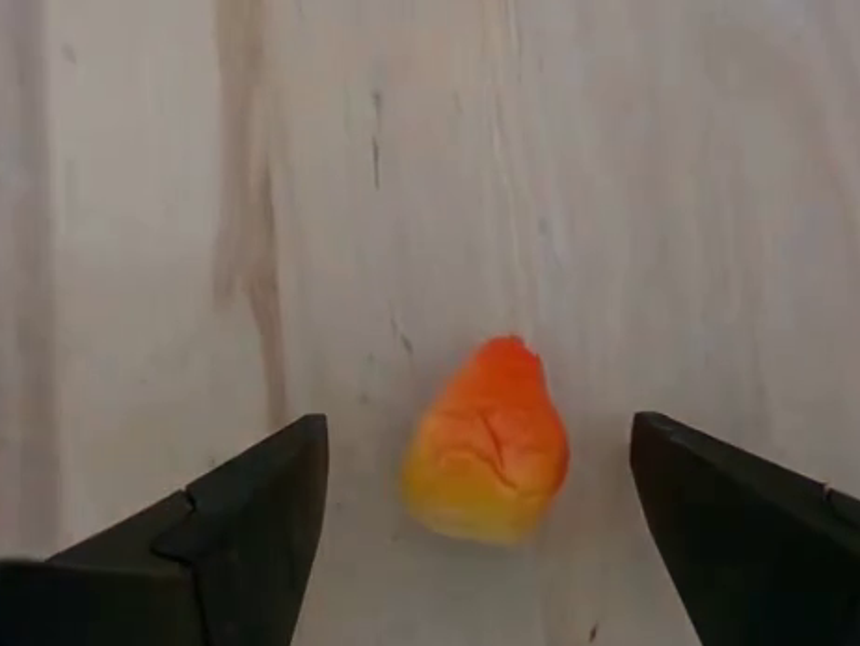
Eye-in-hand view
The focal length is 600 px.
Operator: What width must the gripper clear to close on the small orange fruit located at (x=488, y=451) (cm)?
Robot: 2.4 centimeters.
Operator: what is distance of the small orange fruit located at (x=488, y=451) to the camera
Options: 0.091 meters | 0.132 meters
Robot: 0.091 meters
